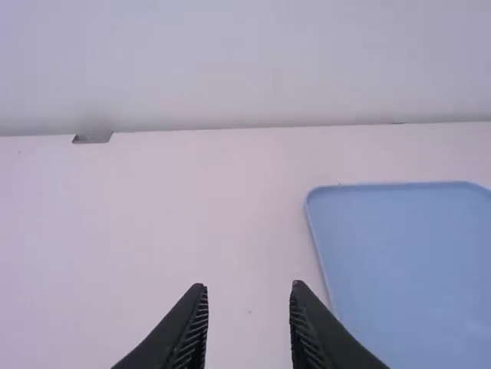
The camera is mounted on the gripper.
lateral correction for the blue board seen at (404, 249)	right
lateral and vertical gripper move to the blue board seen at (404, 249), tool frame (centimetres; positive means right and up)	(19, -15)
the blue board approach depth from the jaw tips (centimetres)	22
